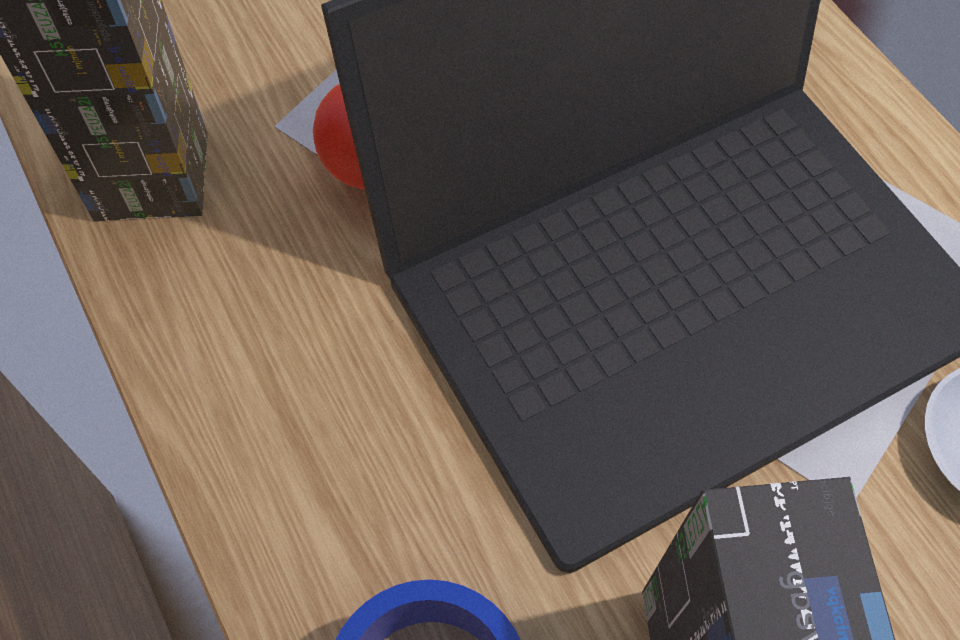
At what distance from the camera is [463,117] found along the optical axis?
0.573 m

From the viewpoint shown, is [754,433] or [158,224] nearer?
[754,433]

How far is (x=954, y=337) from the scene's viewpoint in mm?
619

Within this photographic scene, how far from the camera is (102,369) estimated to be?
4.943 feet

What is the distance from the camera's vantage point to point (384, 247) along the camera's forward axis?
61.4 cm

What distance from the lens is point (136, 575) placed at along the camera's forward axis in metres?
1.295

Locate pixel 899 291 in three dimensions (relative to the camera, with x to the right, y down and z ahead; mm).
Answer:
(252, -17, 633)

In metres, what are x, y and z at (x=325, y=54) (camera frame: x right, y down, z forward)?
(-0.107, -0.185, 0.733)

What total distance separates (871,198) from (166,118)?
16.96 inches

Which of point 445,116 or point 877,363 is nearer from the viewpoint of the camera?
point 445,116

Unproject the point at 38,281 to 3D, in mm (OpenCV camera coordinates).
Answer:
(-660, -58, 1574)

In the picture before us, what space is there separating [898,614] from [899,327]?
0.549ft

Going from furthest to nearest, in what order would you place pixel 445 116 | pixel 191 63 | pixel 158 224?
pixel 191 63 → pixel 158 224 → pixel 445 116

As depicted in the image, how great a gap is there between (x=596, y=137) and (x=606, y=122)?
1.1cm

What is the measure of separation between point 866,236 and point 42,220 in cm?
134.1

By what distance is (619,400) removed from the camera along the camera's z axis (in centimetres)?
59.7

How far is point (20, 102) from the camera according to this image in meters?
0.710

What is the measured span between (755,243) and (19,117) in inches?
19.23

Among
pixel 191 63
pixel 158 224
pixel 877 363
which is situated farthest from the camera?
pixel 191 63

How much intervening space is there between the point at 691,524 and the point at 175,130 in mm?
370

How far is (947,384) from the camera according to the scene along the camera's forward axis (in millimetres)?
593

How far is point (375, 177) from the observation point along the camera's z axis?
22.54 inches

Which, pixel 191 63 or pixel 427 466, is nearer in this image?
pixel 427 466
